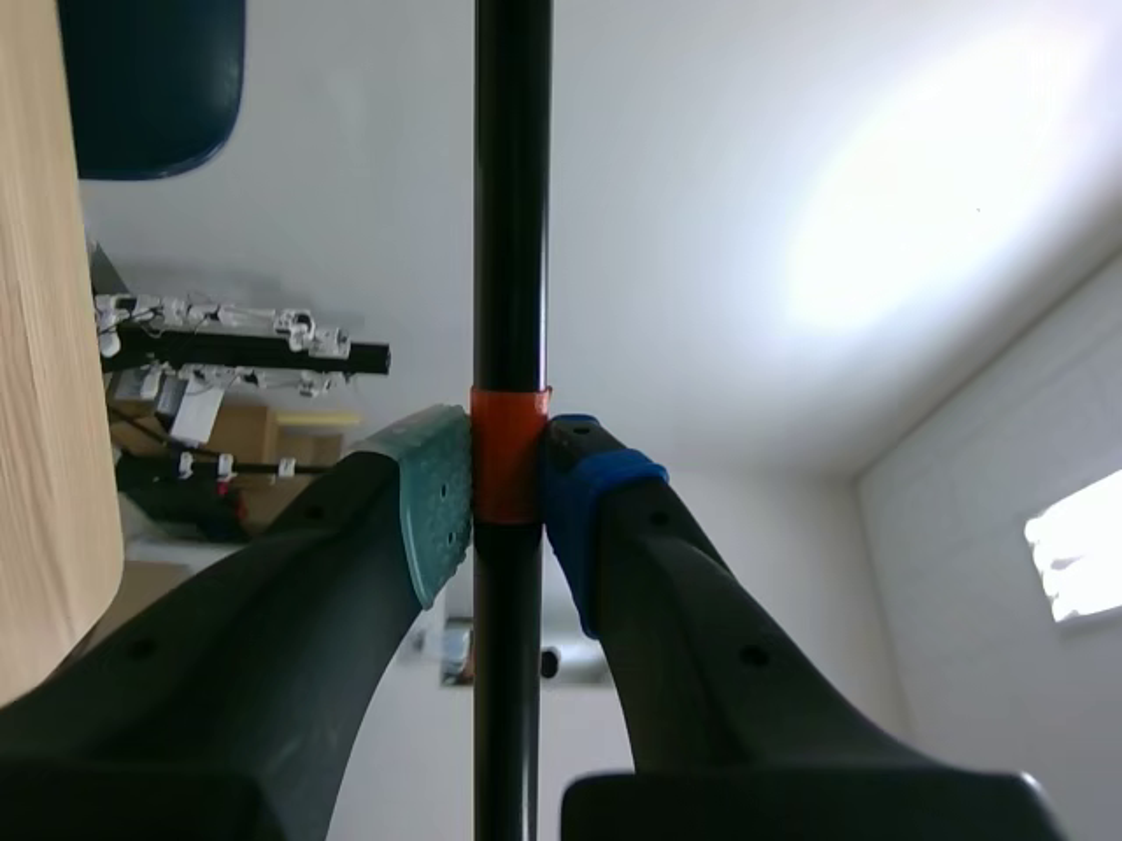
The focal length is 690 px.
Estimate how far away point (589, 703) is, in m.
2.335
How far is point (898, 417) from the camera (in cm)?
245.2
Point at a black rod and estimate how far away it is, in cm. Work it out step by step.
Location: (511, 211)
Edge pixels: (470, 419), (544, 420)
Apparent size = √((544 - 470)² + (420 - 419)²) = 74 px
Physical size ≈ 1.2 cm
Depth = focal length · physical size / apparent size = 690 · 1.2 / 74 = 11.2 cm
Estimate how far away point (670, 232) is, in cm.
164.7
